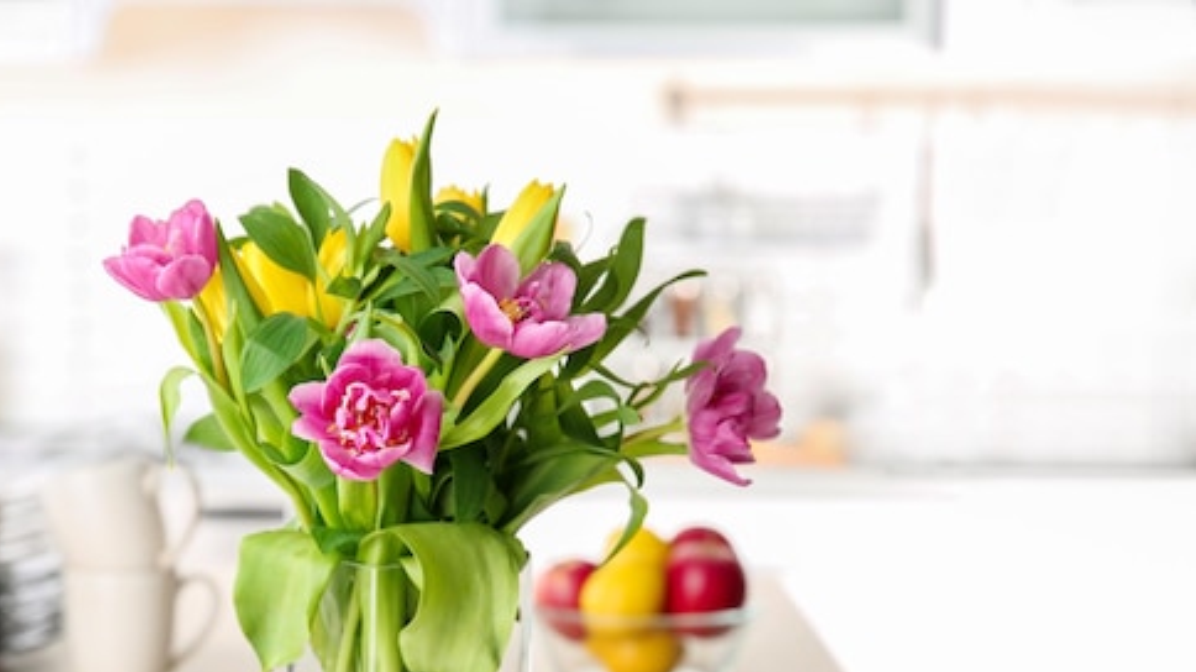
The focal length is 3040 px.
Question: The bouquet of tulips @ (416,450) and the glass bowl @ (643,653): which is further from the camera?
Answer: the glass bowl

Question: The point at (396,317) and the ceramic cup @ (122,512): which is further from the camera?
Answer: the ceramic cup @ (122,512)

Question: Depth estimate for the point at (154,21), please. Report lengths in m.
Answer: approx. 4.266 meters

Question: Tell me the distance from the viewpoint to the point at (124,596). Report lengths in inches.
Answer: approx. 81.4 inches

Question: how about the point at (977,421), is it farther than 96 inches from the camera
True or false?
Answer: true

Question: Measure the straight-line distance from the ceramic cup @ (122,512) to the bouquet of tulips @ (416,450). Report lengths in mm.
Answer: approx. 631 millimeters

